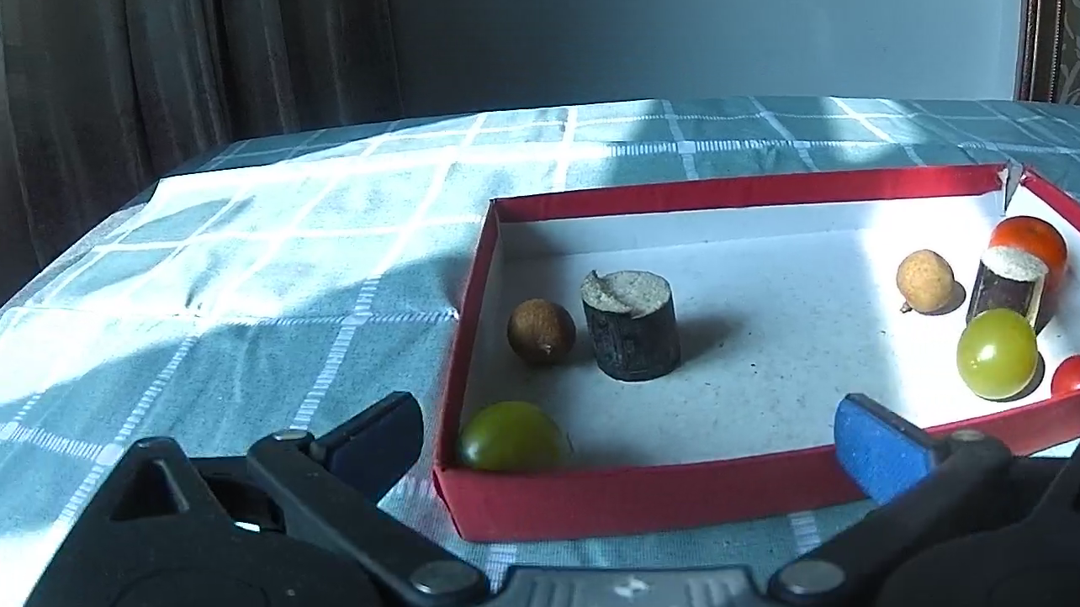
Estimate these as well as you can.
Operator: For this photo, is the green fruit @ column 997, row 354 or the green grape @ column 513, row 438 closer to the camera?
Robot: The green grape.
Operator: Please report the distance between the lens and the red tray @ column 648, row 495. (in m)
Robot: ~0.16 meters.
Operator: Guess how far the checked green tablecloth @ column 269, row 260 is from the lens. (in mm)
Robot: ~334 millimeters.
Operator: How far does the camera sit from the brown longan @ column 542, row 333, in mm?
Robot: ~234 millimeters.
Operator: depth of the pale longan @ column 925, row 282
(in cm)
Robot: ~25 centimeters.
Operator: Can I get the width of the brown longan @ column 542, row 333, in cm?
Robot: ~3 centimeters.
